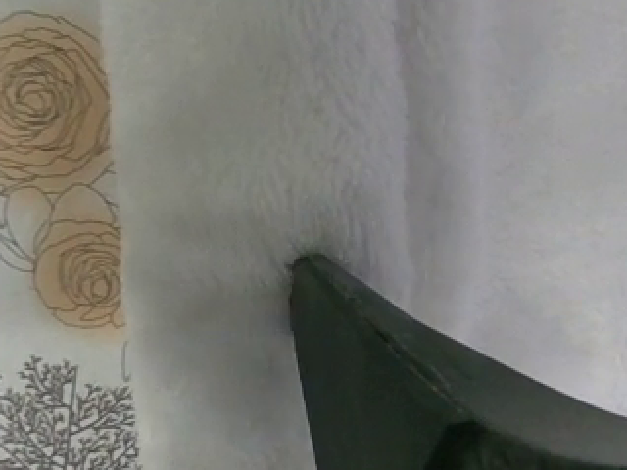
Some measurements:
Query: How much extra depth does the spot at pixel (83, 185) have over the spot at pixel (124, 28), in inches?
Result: ~1.9 in
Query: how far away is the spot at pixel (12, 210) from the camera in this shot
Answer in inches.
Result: ~7.2 in
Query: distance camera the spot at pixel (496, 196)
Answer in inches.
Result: ~7.0 in
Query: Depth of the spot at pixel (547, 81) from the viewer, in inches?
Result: ~6.7 in
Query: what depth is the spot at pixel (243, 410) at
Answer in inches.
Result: ~6.7 in
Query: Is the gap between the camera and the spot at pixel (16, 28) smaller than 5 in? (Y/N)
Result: N
